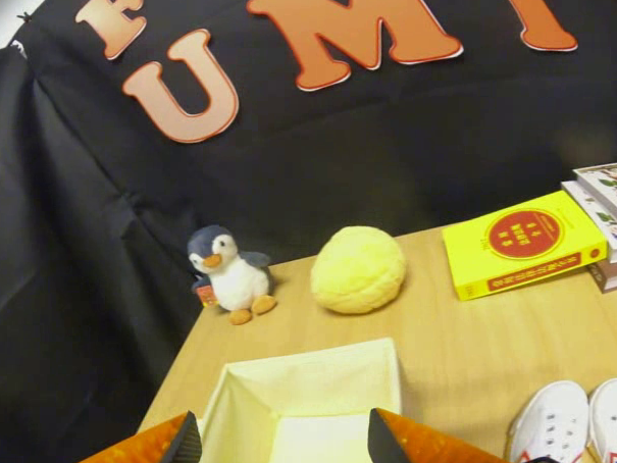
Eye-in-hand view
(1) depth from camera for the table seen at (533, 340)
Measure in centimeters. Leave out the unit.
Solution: 36
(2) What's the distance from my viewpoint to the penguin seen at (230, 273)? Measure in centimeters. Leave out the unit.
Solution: 65
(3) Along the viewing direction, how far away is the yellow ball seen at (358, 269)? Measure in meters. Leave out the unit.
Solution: 0.52
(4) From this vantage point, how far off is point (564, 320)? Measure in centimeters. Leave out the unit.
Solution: 36
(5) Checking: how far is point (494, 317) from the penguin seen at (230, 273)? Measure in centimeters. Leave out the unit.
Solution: 49
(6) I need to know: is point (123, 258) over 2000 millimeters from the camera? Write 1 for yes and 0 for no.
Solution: 0
